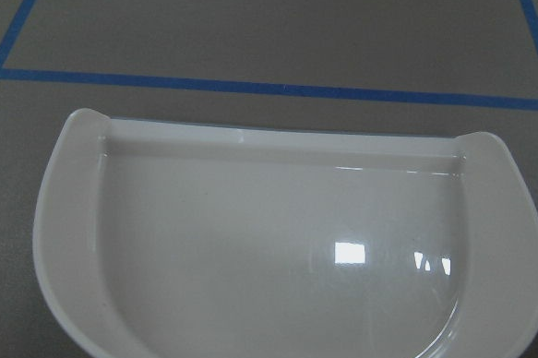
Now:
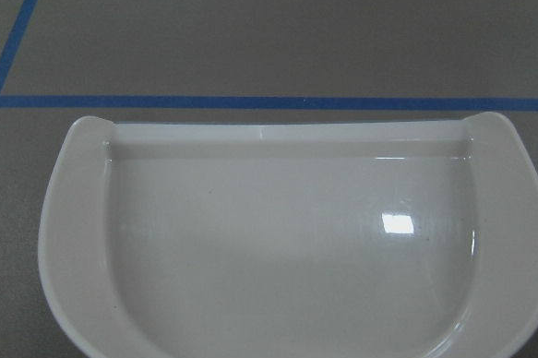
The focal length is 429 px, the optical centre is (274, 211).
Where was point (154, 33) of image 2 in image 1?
[151, 19]
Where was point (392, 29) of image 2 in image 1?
[374, 26]
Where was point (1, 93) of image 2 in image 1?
[3, 66]
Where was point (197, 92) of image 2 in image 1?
[187, 75]
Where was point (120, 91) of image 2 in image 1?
[115, 70]
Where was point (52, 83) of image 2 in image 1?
[52, 59]
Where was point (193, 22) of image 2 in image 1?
[188, 11]
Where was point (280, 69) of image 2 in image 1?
[266, 58]
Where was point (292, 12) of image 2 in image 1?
[281, 6]
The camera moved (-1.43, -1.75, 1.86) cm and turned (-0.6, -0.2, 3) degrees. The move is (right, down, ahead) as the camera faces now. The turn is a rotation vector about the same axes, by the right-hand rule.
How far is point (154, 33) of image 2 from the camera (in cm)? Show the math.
Match in image 1: (151, 19)
Lens distortion: small
Without the rotation = (151, 19) rotated by (0.6, 0.2, -3) degrees = (142, 20)
Shift in y = 20 - 33 = -13 px
Pixels from centre = 20 - 211 = -191 px
Depth = (focal length * move down - pixels from centre * move ahead) / shift = (429 * (-1.75) - (-191) * 1.86) / (-13) = (-750.75 - (-355.26)) / (-13) = -395.49 / (-13) = 30.4 cm
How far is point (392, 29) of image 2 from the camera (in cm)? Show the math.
Match in image 1: (374, 26)
Lens distortion: small
Without the rotation = (374, 26) rotated by (0.6, 0.2, -3) degrees = (366, 15)
Shift in x = 366 - 392 = -26 px
Pixels from centre = 366 - 274 = 92 px
Depth = (focal length * move right - pixels from centre * move ahead) / shift = (429 * (-1.43) - 92 * 1.86) / (-26) = (-613.47 - 171.12) / (-26) = -784.59 / (-26) = 30.2 cm
